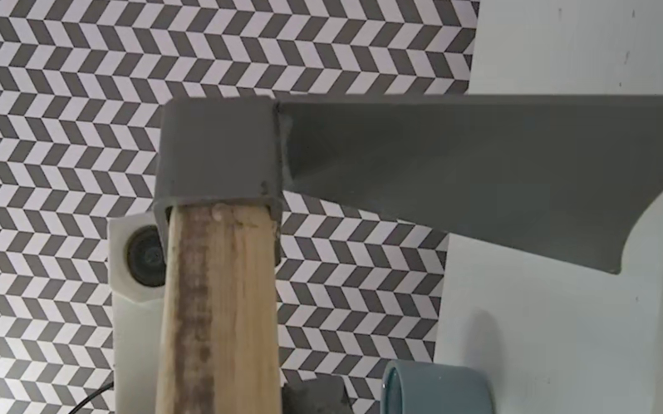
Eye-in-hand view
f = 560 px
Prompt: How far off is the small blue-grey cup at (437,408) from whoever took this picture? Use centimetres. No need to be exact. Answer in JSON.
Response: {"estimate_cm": 44}

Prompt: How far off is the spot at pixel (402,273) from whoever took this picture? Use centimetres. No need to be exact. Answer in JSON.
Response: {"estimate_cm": 63}

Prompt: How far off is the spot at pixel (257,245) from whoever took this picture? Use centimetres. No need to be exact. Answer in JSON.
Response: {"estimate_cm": 11}

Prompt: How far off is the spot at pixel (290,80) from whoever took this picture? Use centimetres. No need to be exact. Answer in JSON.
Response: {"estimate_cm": 59}

